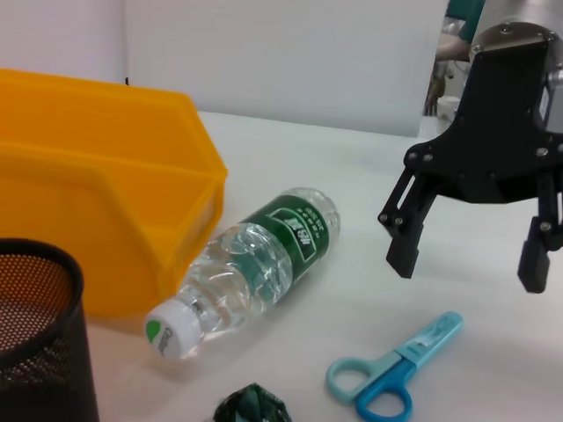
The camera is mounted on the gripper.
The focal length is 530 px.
Input: The scissors at [386, 378] — depth (centimeters)? Format: JSON
Output: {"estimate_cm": 32.4}
Input: Which sits further from the lens, the trash can at [98, 212] or the spot at [47, 338]? Format: JSON
Output: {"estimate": "trash can at [98, 212]"}
Input: dist the scissors at [386, 378] to the bottle at [255, 265] (centimeters)? Format: JSON
Output: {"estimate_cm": 10.6}
Input: Can you tell how far the bottle at [255, 265] is from the camera (centimeters)? Format: JSON
Output: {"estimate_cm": 34.6}
Input: Please tell me the depth of the spot at [113, 31] as seen from the camera. In centimeters, please. Format: JSON
Output: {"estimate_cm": 67.4}
Input: What's the camera's distance to the spot at [199, 194] (centimeters)? Format: JSON
Output: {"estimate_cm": 42.8}
